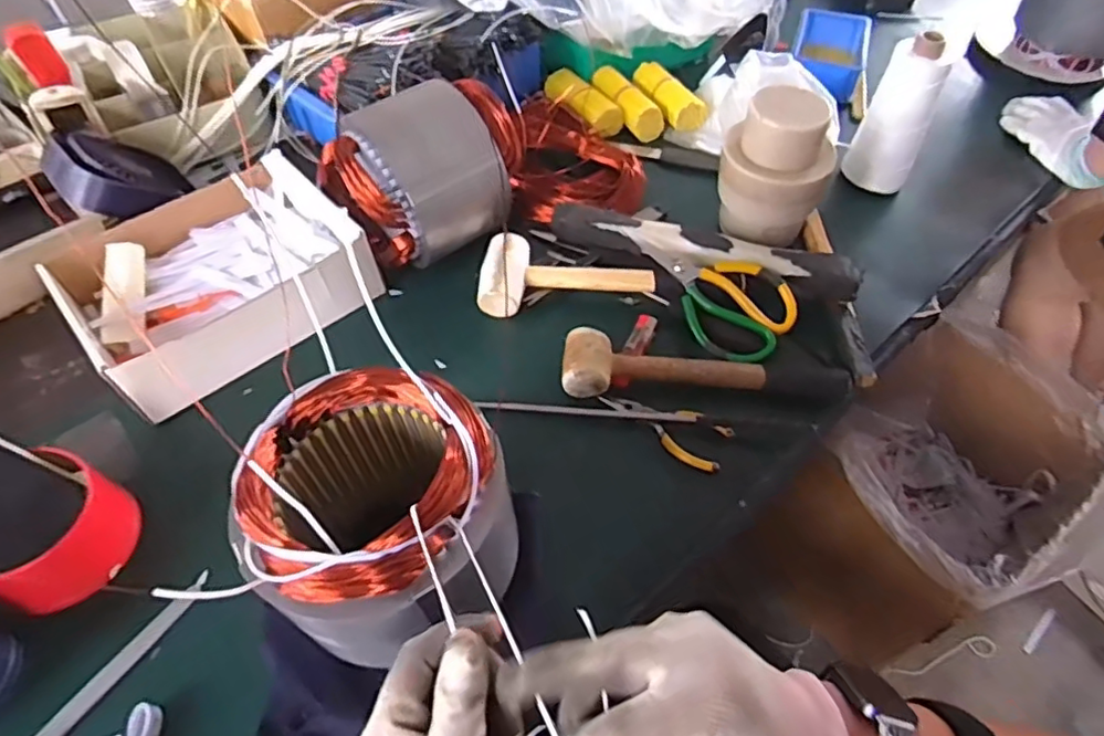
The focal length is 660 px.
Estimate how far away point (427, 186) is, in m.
0.596
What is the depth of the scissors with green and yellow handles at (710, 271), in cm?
65.7
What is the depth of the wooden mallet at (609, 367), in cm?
60.9
